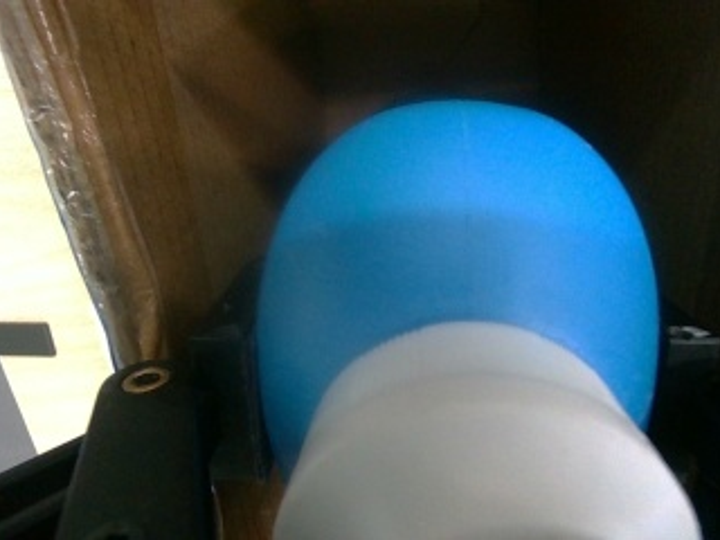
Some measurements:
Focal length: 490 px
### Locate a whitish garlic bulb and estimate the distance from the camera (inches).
can't see any whitish garlic bulb

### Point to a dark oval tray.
no dark oval tray in this image

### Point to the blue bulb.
(x=457, y=259)

